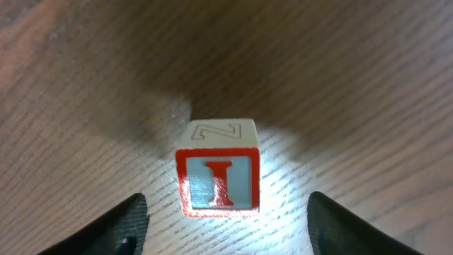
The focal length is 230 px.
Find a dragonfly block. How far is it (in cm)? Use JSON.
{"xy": [217, 151], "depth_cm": 7.7}
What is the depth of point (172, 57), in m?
0.097
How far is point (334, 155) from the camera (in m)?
0.108
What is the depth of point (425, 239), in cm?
12.2
